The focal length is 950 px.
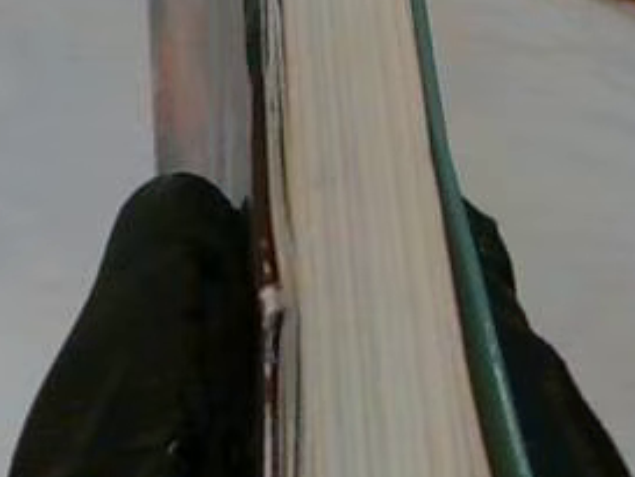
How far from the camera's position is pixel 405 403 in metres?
0.068

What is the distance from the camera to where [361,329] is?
69 millimetres

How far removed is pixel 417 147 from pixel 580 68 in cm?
35.0

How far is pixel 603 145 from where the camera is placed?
1.230 feet

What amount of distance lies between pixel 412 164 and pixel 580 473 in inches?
0.98

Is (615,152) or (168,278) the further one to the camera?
(615,152)

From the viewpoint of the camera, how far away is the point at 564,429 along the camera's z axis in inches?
2.69

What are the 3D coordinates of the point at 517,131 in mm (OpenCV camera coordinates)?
(78, -42, 381)

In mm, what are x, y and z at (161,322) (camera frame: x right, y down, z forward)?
(-11, 6, 69)

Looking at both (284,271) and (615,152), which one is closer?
(284,271)

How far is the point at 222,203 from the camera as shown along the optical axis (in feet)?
0.266

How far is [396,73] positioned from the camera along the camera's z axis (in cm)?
8.0

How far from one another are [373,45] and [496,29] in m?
0.362

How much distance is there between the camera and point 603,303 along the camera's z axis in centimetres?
32.4

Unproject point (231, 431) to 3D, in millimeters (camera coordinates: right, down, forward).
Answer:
(-6, 13, 66)

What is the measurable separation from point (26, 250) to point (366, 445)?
0.971 ft

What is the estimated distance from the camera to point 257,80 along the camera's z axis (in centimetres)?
8.0

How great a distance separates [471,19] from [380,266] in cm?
38.0

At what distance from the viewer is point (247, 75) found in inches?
3.18
